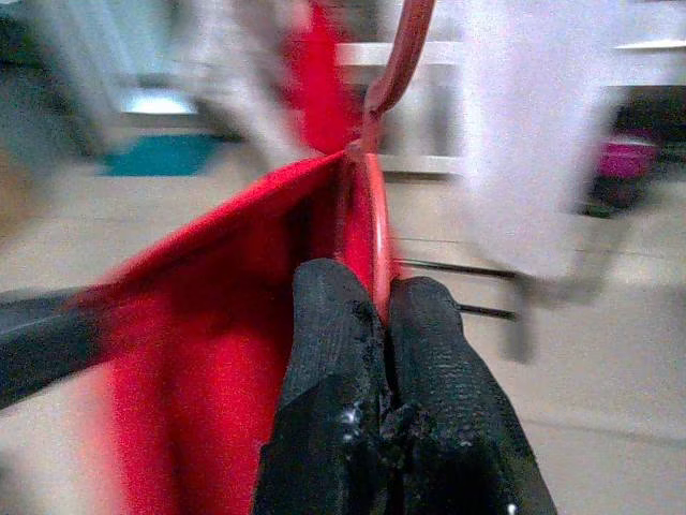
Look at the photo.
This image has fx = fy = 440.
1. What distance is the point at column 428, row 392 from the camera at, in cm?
About 6.0 centimeters
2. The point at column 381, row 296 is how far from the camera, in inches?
About 3.4 inches
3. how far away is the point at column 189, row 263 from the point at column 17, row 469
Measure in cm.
About 109.3 centimeters
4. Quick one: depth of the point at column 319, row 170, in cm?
About 15.5 centimeters
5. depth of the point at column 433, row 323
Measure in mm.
About 72 millimeters
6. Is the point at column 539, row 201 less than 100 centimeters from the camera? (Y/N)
Y
